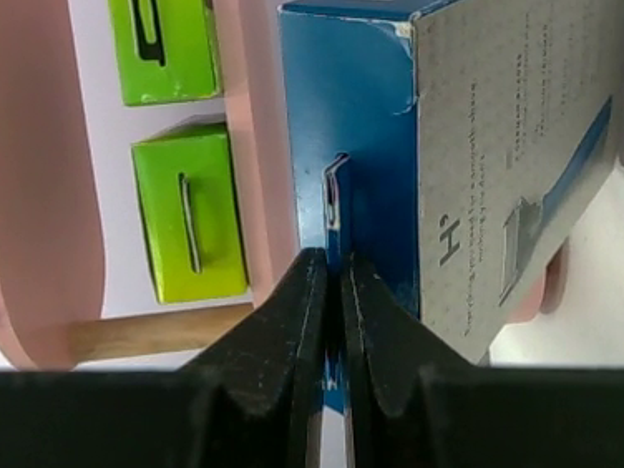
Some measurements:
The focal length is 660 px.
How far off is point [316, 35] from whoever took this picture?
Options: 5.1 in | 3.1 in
5.1 in
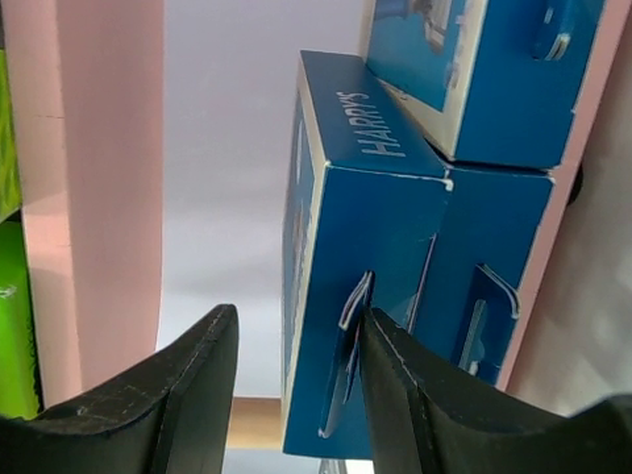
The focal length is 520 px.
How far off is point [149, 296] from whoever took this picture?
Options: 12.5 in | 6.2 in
12.5 in
